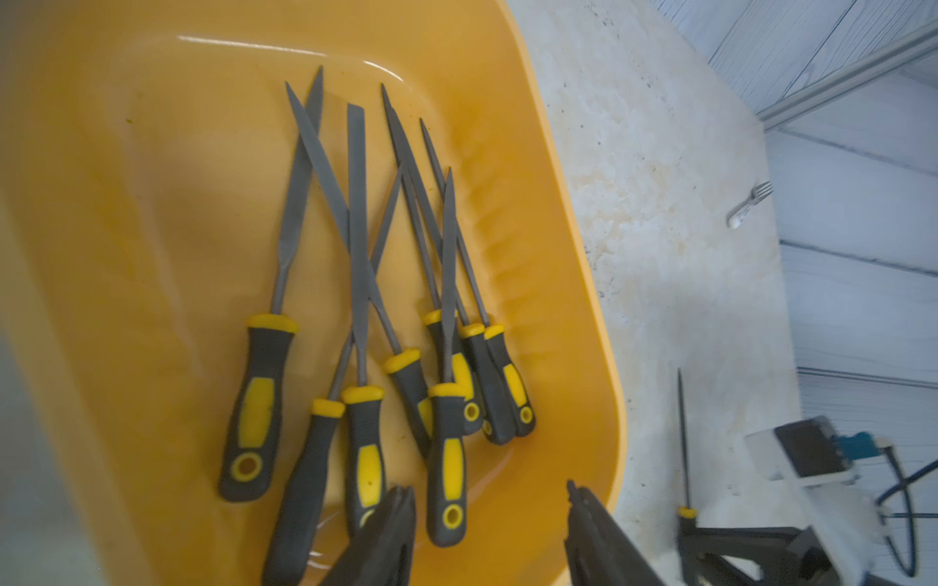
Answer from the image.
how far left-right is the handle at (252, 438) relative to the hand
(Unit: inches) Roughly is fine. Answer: Left: 3 inches
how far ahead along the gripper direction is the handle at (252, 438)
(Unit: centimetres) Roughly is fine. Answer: 2 centimetres
